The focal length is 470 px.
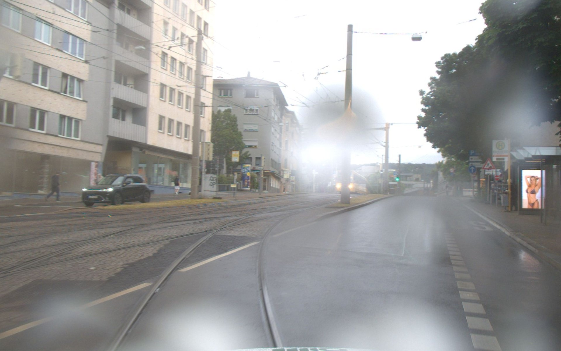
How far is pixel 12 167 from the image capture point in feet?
124

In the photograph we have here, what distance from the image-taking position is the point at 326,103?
89.9ft

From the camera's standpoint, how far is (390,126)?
53636 millimetres

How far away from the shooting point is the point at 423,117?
35.3m

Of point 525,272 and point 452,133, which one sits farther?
point 452,133

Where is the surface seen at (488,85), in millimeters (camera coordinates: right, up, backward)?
(14067, 5769, -32700)

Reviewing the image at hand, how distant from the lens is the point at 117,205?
22.3m

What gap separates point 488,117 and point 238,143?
45.5 meters

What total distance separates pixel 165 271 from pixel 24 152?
84.7 ft

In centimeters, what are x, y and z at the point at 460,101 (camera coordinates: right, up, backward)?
(1218, 469, -3274)

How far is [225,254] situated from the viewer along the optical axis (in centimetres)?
915

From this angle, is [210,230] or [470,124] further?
[470,124]

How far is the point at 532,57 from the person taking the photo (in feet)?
39.3

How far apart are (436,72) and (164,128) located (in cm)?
2377

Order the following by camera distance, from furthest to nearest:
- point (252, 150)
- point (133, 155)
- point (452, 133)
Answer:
point (252, 150) > point (133, 155) > point (452, 133)

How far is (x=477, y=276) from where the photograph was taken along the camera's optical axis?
7884 mm

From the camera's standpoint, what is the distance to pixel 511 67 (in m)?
12.6

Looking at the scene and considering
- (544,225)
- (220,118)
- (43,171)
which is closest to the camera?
(544,225)

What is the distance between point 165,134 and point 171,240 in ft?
110

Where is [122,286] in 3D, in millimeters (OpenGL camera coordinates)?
(-2196, -1466, -6374)

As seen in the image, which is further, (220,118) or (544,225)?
(220,118)

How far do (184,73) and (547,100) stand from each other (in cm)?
3804

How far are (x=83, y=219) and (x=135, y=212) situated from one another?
10.0 ft
